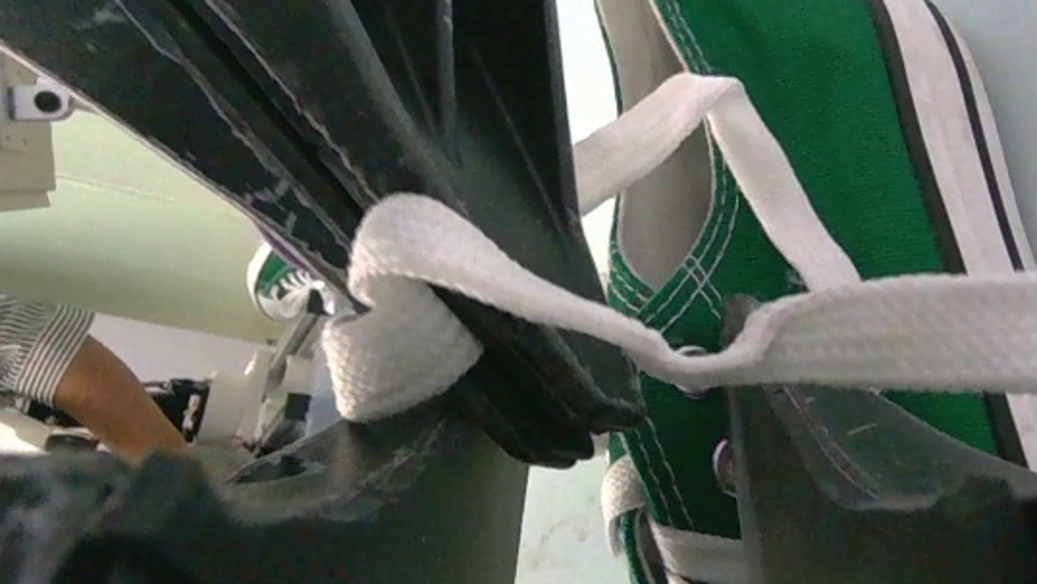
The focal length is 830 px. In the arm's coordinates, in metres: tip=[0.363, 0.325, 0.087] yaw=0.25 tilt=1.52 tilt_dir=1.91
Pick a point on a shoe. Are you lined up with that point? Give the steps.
Shoe: at (841, 49)
Going straight down, the gripper lands at: (672, 315)
Error right in the image ≈ 0.028 m
Error up in the image ≈ 0.058 m
Image right, in the arm's axes = (cos(yaw), sin(yaw)) = (cos(0.25), sin(0.25)) = (0.969, 0.247)
Image up, in the arm's axes = (-sin(yaw), cos(yaw)) = (-0.247, 0.969)
Move = error right · image right + error up · image up = 0.028 · (0.969, 0.247) + 0.058 · (-0.247, 0.969) = (0.013, 0.063) m
Target = tip + move = (0.363, 0.325) + (0.013, 0.063) = (0.376, 0.388) m
Distance to move = √(0.013² + 0.063²) = 0.064 m
Lined up (within 0.02 m)? 0.064 ≥ 0.02, so no
